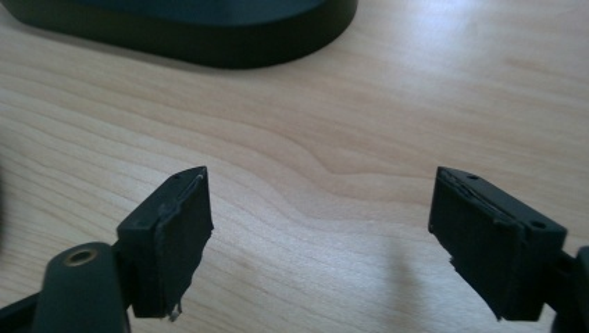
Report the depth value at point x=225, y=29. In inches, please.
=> The camera sees point x=225, y=29 at a depth of 6.4 in.
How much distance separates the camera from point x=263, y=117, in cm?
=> From where the picture was taken, point x=263, y=117 is about 16.4 cm away.
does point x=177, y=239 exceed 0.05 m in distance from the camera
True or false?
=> true
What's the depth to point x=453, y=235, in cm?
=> The estimated depth of point x=453, y=235 from the camera is 8.4 cm.
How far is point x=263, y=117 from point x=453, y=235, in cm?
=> The distance from point x=263, y=117 to point x=453, y=235 is 11.1 cm.
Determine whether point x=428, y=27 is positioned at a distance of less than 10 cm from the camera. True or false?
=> false
